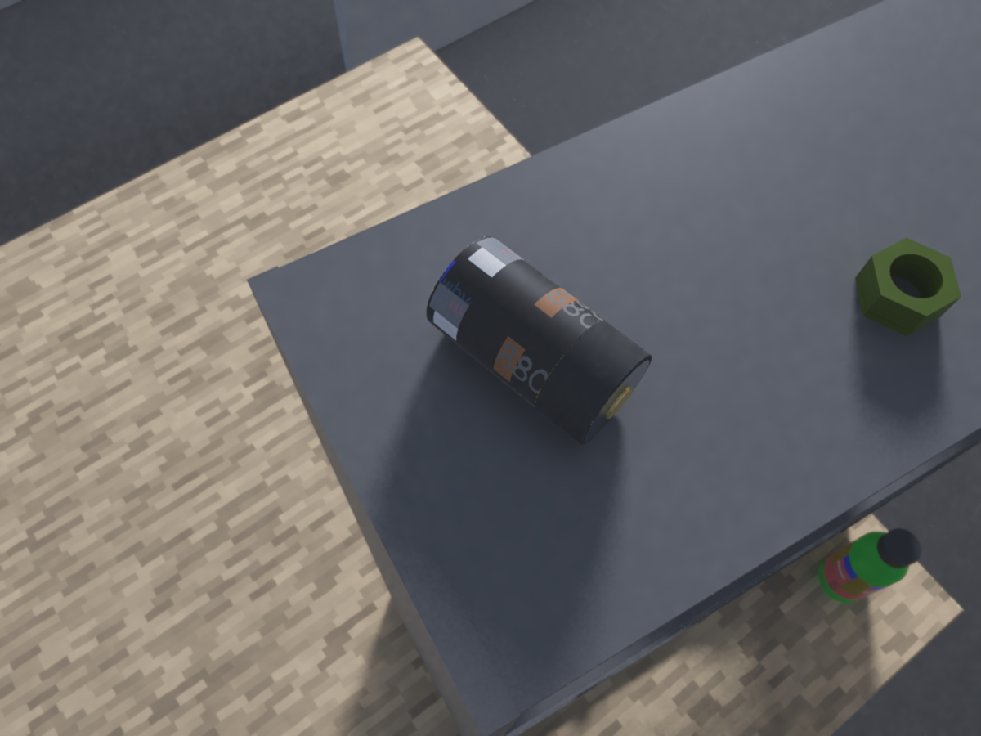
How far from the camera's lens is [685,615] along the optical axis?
40.3cm

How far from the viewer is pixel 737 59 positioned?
6.919ft

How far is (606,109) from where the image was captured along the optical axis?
2025 mm

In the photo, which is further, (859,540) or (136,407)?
(136,407)

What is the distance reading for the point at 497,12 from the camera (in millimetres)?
2130

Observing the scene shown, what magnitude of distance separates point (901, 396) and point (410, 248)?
16.6cm

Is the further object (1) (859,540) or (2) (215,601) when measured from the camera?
(2) (215,601)

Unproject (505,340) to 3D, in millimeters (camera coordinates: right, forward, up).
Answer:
(4, 235, 8)

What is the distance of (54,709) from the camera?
0.715 meters

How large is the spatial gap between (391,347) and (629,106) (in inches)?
75.33

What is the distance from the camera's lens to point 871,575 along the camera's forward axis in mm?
692

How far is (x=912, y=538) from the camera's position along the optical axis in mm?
673

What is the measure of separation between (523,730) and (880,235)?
0.557 metres

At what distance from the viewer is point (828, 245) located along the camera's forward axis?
0.286 meters

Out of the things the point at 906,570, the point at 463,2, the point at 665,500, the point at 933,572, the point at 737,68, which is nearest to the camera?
the point at 665,500

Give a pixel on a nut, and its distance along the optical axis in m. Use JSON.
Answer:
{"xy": [919, 273], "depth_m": 0.274}

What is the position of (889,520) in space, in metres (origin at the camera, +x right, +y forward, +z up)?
(0.764, 1.585, -0.292)

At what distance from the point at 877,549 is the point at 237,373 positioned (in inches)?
24.54
